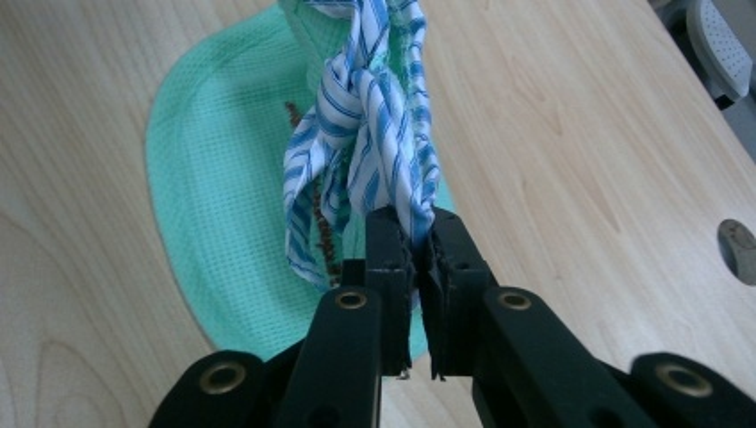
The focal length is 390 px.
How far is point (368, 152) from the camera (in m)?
0.096
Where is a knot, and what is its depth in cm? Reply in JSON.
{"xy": [337, 104], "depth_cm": 9.4}
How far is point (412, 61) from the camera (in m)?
0.099
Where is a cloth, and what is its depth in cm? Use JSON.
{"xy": [361, 147], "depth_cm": 9.7}
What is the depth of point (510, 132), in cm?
23.5
